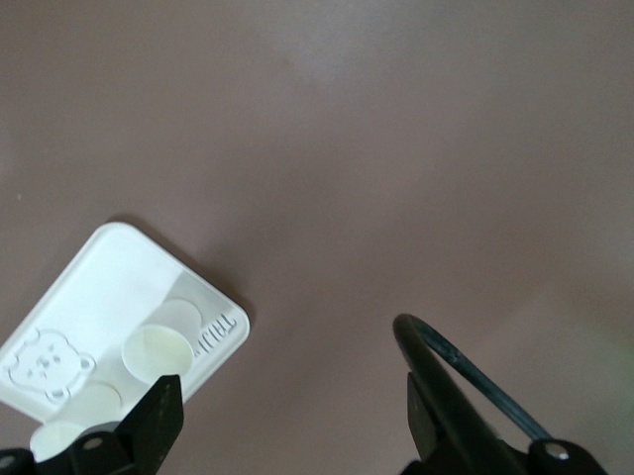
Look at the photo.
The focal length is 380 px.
How far do I shift left or right to line up with the cup at (157, 350) (centimeters)? No need to be exact. Say it as you would aloud.
Left by sixteen centimetres.
How far must I push the gripper forward so the fingertips line up with the cup at (157, 350) (centimeters)? No need to be exact. Say it as you would aloud.
Twenty-four centimetres.
